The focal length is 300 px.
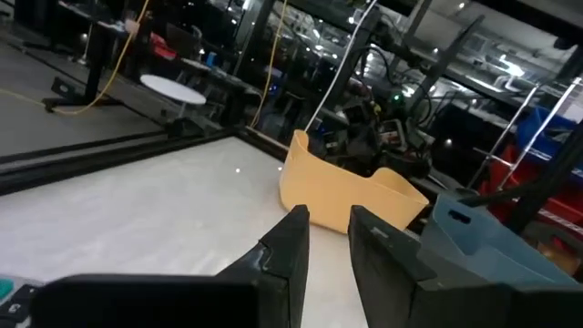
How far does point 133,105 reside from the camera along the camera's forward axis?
2.970 m

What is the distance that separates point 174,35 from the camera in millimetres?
2320

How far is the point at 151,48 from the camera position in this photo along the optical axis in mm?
2160

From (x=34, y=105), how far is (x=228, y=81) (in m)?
1.487

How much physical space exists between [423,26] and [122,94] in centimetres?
327.1

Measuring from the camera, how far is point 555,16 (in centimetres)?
259.8

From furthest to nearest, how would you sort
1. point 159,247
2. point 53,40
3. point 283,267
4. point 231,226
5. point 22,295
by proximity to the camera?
1. point 53,40
2. point 231,226
3. point 159,247
4. point 22,295
5. point 283,267

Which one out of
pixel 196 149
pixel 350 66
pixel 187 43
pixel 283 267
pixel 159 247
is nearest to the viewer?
pixel 283 267

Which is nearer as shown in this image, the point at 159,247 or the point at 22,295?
the point at 22,295

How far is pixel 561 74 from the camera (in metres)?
2.652

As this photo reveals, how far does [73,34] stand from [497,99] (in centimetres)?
464.3

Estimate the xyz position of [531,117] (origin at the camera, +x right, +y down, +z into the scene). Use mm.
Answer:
(1604, -339, 1971)

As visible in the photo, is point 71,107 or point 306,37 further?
point 306,37

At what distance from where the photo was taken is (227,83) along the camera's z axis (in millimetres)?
2105

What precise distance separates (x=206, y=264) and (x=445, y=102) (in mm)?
3189

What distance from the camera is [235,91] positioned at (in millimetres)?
2117

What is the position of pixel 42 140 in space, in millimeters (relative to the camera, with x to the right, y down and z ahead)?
(-1590, -167, 1843)

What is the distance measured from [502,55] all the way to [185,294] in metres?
3.924

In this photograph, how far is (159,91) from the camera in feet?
5.836

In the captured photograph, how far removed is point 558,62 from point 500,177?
71.71 inches

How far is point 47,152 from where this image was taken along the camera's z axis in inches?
69.06

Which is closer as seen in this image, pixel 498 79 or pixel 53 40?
pixel 498 79

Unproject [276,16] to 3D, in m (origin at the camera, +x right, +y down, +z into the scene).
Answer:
(-0.191, -1.638, 3.199)
